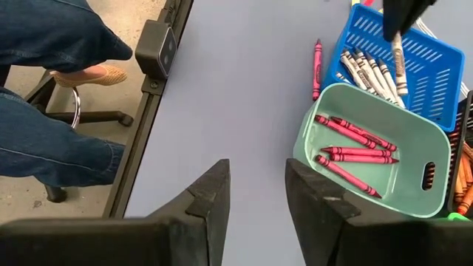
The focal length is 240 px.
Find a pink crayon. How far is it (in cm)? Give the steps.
Pixel: (321, 159)
Edges: (315, 156), (381, 198)
Apparent size = √((381 − 315)² + (198 − 156)²) = 78 px
True size ≈ 9.3 cm
Distance from the camera = focal length × true size / apparent size = 240 × 9.3 / 78 = 28.6 cm
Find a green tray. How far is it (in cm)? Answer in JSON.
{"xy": [419, 139], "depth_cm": 27.8}
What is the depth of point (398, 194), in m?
0.284
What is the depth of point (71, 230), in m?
0.035
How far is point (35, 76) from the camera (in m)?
1.024
